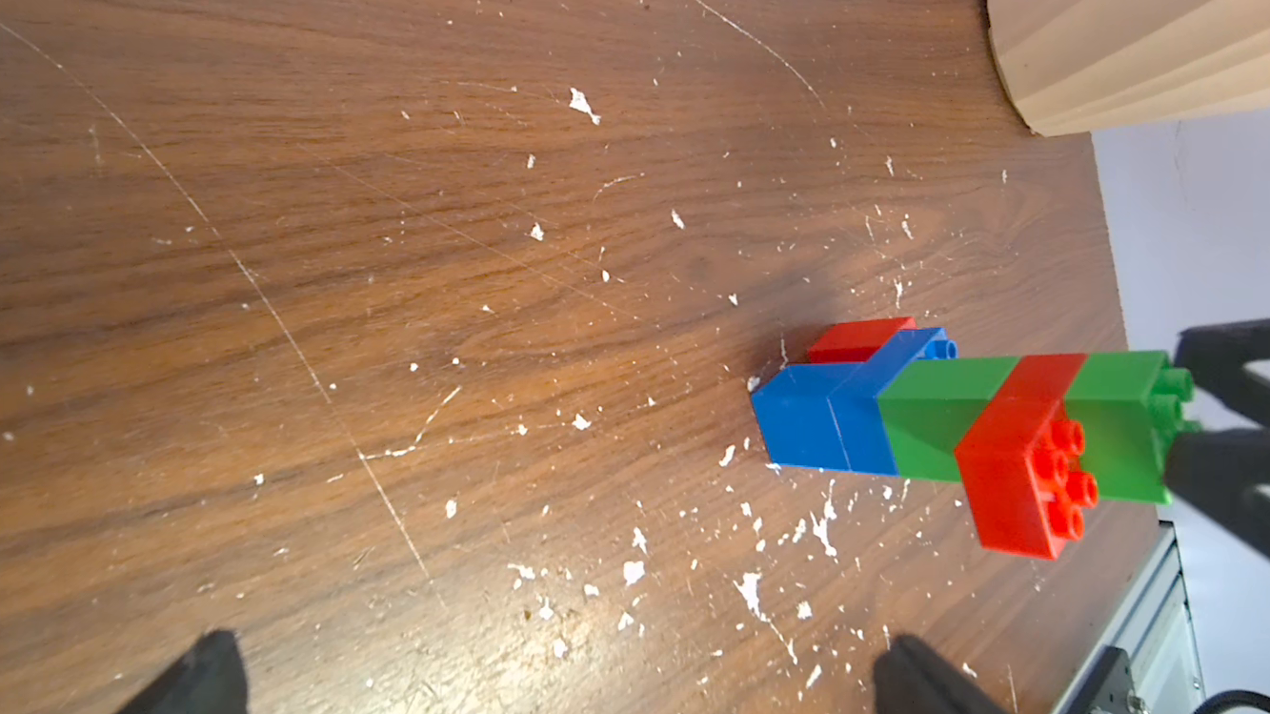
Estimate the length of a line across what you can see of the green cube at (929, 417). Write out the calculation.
True size ≈ 4.6 cm
Opposite edges: (901, 475), (958, 359)
Size in pixels = sqrt((958 - 901)^2 + (475 - 359)^2) = 129 px
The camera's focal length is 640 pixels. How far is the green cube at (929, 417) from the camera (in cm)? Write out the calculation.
Depth = focal length * true size / size in pixels = 640 * 4.6 / 129 = 22.8 cm
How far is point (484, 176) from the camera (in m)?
0.221
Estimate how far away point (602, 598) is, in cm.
23.0
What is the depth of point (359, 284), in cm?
19.2
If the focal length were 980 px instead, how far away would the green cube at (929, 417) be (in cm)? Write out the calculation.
Depth = focal length * true size / size in pixels = 980 * 4.6 / 129 = 34.9 cm
